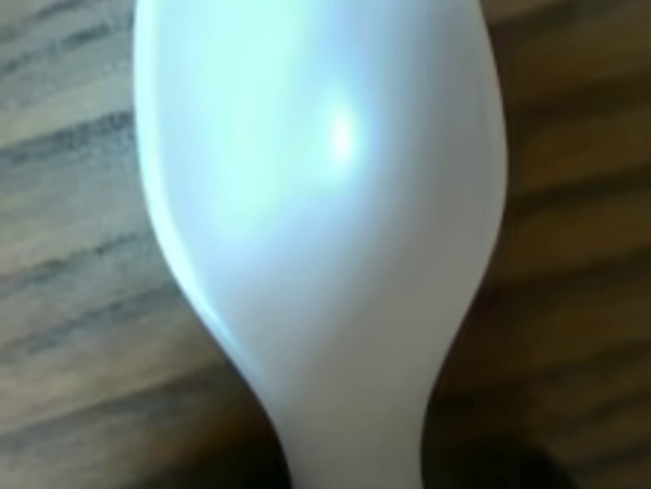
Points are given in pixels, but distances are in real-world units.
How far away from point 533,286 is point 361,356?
0.068 ft

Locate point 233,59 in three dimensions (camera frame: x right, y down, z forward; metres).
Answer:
(-0.008, -0.016, 0.081)

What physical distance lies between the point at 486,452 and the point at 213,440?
0.093 feet

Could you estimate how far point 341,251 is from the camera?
0.270 ft

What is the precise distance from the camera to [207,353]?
3.88 inches

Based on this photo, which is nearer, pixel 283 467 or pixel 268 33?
pixel 268 33

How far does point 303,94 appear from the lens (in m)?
0.080

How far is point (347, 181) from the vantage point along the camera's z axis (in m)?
0.081

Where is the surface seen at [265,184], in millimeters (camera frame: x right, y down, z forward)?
(-5, -5, 83)

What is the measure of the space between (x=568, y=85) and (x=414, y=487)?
4.1cm

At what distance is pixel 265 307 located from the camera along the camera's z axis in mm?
86

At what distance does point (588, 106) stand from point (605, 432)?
0.111 feet

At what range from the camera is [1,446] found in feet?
0.336

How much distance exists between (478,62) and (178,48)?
0.027 metres

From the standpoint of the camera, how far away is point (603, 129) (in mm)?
91

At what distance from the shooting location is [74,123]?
94 mm

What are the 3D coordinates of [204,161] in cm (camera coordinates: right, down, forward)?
(-1.1, -0.7, 8.4)

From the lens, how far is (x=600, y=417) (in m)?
0.098

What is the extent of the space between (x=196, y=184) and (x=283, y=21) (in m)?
0.017
